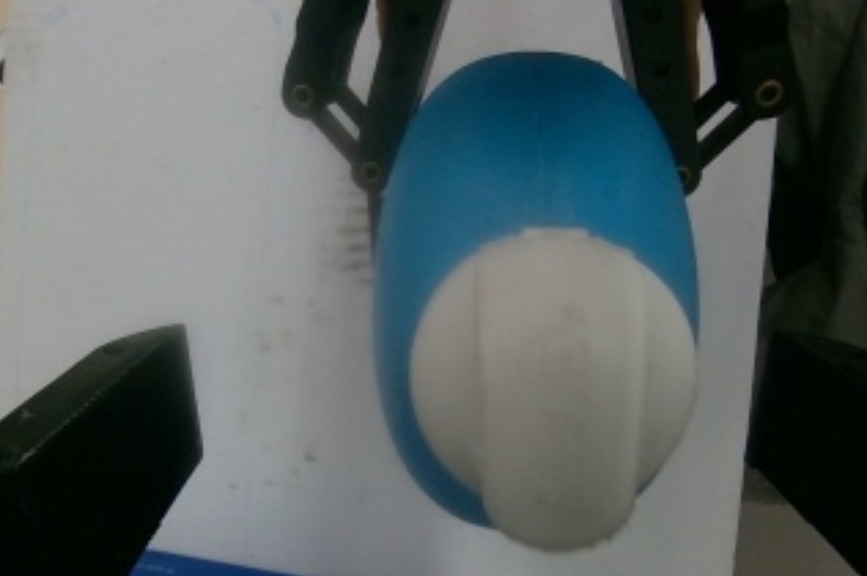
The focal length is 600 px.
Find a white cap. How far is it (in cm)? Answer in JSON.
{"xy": [555, 338], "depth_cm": 6.6}
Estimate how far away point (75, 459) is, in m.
0.068
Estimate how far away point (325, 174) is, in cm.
37.9
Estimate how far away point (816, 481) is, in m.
0.081
